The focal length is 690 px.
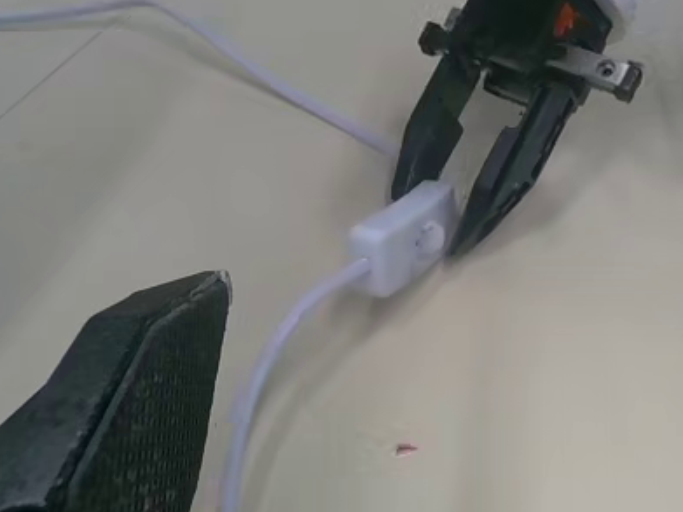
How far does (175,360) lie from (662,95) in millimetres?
376

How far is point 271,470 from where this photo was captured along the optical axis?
0.738ft

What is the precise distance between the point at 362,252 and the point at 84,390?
0.176 metres

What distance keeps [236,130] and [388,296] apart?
0.133 m

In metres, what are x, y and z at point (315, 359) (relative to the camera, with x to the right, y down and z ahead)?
(-0.009, 0.037, 0.252)

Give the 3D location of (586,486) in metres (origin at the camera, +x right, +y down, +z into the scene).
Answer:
(0.079, 0.075, 0.218)

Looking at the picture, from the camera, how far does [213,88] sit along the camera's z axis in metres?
0.377

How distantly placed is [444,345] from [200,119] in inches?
7.16

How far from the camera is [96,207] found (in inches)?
12.49

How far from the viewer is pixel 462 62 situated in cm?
26.9

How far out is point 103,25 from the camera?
0.424m

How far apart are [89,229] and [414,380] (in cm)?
15.8

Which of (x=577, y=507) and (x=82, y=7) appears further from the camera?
(x=82, y=7)

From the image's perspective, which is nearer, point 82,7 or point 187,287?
point 187,287

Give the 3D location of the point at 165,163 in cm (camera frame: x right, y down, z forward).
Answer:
(-8.3, -4.4, 33.6)

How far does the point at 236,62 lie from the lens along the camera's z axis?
390 mm

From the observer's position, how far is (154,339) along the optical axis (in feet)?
0.254

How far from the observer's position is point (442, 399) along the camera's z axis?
0.241 metres

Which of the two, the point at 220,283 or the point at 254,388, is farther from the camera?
the point at 254,388

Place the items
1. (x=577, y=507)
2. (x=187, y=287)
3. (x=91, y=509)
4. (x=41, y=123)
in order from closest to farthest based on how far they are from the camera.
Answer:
1. (x=91, y=509)
2. (x=187, y=287)
3. (x=577, y=507)
4. (x=41, y=123)

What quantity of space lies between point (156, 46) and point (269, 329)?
225 mm

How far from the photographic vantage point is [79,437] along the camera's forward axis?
0.210 ft

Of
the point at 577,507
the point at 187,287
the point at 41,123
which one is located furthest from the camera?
the point at 41,123
